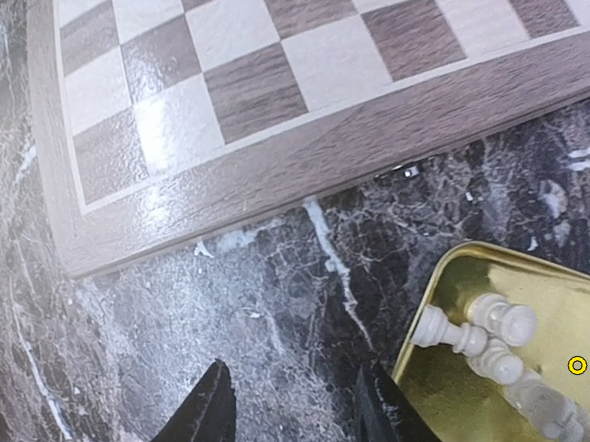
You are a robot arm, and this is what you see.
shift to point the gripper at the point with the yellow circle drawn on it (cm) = right 13, then down 4
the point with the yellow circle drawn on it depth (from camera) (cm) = 12
